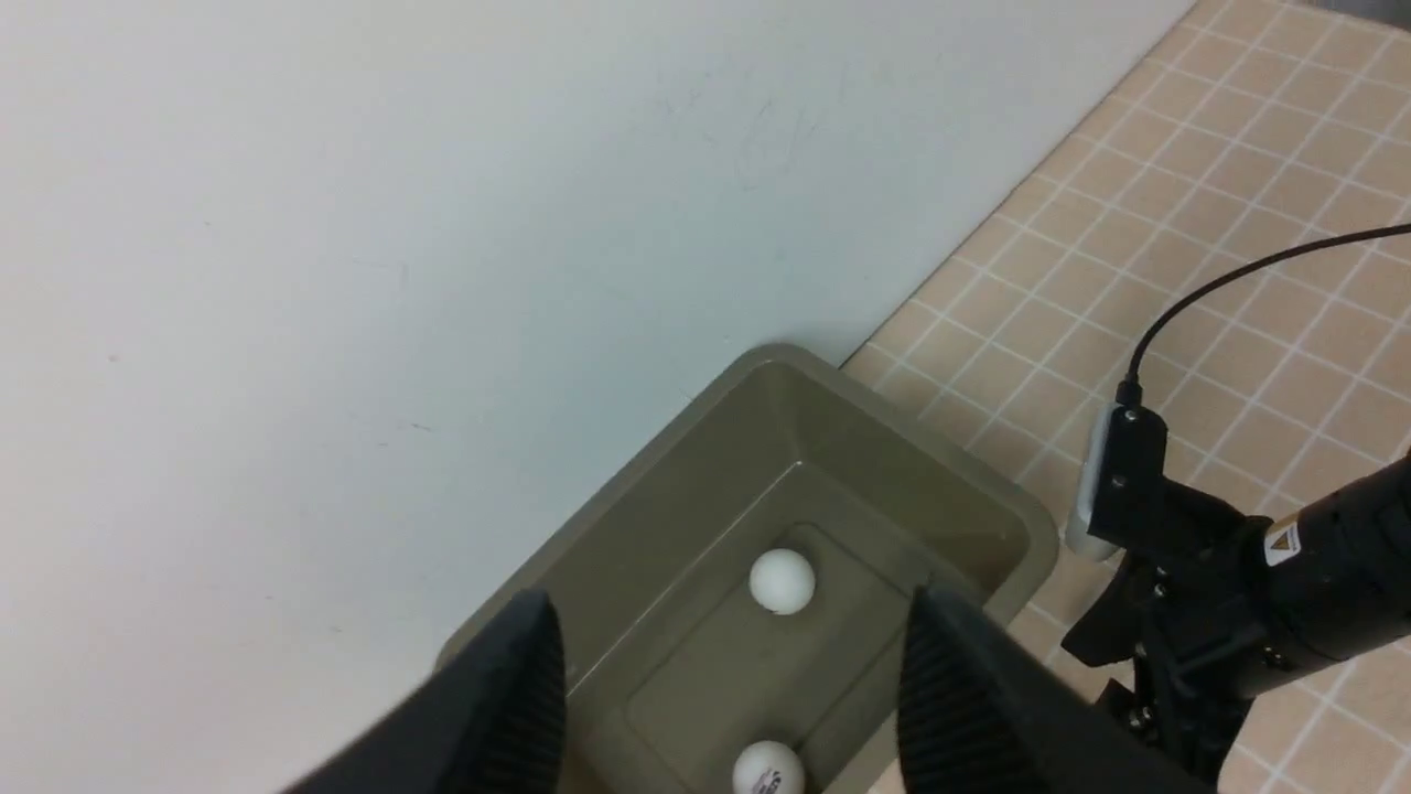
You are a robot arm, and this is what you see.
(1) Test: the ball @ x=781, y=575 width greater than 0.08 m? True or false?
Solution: False
